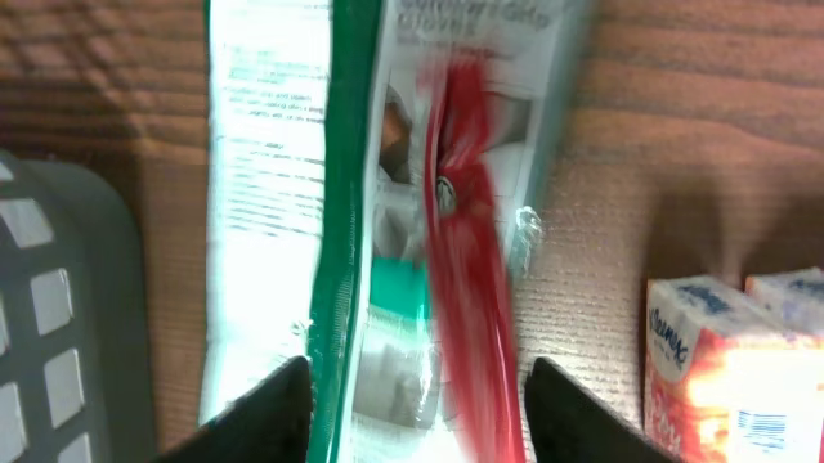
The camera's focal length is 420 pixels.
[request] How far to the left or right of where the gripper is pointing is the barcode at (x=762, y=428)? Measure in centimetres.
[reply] 9.4 right
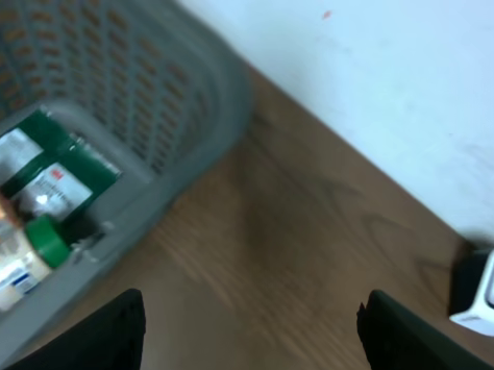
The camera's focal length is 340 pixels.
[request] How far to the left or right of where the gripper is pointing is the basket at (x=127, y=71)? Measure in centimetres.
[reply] 12.1 left
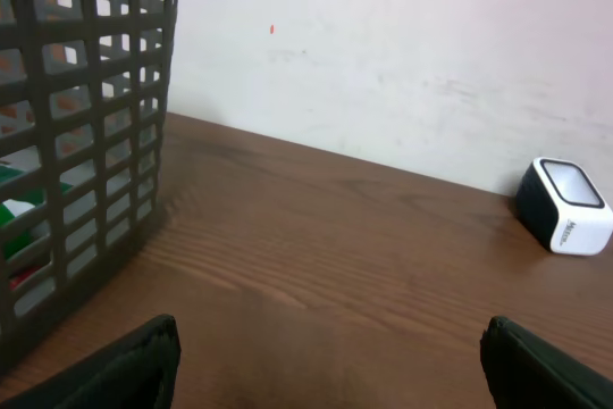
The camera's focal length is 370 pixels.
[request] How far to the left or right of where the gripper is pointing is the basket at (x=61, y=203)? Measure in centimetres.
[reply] 15.0 left
